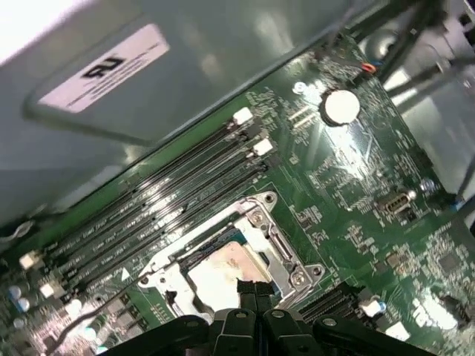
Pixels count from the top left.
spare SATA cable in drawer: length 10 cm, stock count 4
**Question:** The round silver coin battery at pixel (339, 105) — how wide is it in reality, in meters?
**Answer:** 0.024 m

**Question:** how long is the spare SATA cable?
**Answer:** The spare SATA cable is 10 cm long.

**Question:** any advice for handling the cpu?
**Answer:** Hold it by its edges and don't touch the contacts underneath.

**Question:** Estimate depth: the cpu at pixel (223, 273). (in meters)
**Answer:** 0.180 m

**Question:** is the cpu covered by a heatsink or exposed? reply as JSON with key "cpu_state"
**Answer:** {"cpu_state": "exposed"}

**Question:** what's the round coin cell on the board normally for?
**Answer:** Backup power for clock and BIOS settings

